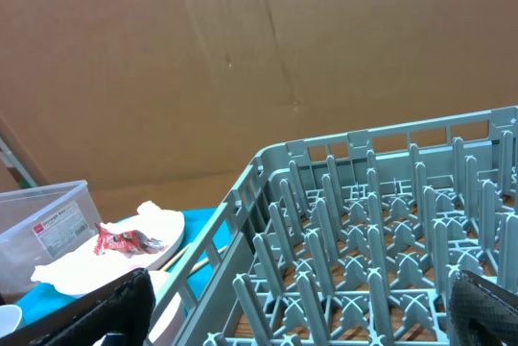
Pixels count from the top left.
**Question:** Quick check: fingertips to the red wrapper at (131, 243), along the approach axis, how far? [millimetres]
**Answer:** about 274 mm

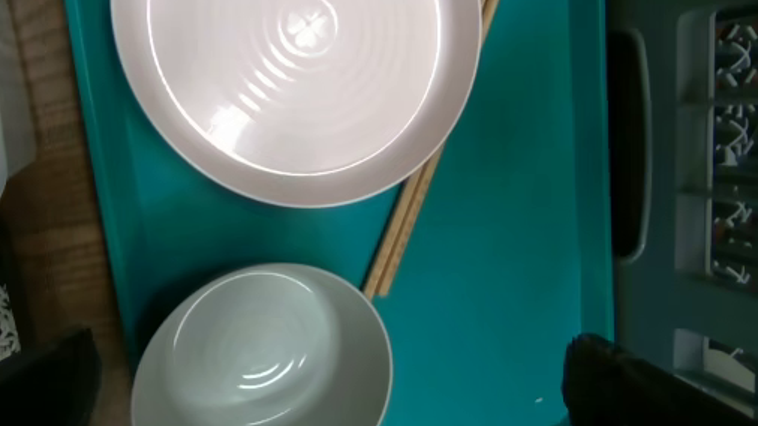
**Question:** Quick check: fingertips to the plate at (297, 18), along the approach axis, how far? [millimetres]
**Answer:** about 194 mm

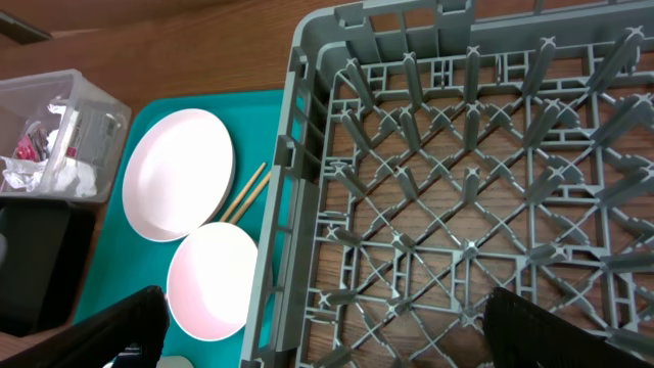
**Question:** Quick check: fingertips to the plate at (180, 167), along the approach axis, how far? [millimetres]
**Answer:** about 363 mm

